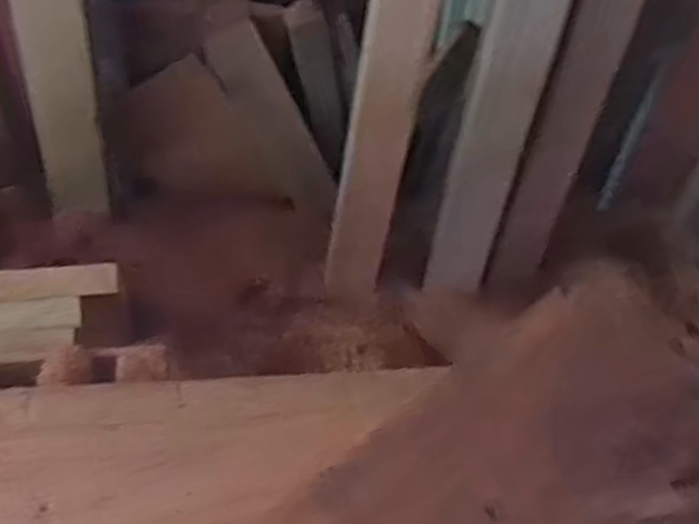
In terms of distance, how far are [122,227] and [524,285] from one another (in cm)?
81.5

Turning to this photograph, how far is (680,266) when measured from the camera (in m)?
1.82

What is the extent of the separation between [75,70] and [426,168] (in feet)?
2.50

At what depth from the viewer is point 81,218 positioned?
1.31 meters

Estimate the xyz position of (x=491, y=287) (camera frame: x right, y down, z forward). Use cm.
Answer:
(28.5, 5.3, 154.2)

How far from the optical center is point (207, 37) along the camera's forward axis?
4.240 feet

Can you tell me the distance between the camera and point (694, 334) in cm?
165.2

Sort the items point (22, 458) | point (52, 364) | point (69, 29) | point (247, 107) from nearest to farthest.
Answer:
point (22, 458) → point (52, 364) → point (69, 29) → point (247, 107)

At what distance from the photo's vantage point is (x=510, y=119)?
1267 millimetres

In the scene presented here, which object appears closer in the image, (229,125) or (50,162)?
(50,162)

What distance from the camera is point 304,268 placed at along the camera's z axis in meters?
1.49

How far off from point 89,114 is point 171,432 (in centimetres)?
73.6

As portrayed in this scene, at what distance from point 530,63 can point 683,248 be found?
0.80 m

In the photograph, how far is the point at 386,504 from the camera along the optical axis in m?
0.59

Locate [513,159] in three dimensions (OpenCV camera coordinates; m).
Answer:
(0.292, -0.186, 1.376)

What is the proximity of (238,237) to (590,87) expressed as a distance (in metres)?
0.70

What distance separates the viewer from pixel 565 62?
52.32 inches

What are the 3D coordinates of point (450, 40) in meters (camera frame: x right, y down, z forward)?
(0.191, -0.428, 1.452)

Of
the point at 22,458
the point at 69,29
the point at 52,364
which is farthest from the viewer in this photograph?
the point at 69,29

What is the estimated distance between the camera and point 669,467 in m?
0.65

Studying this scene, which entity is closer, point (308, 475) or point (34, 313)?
point (308, 475)

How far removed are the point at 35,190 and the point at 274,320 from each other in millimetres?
526

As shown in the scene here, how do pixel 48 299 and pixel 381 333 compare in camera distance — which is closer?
pixel 48 299
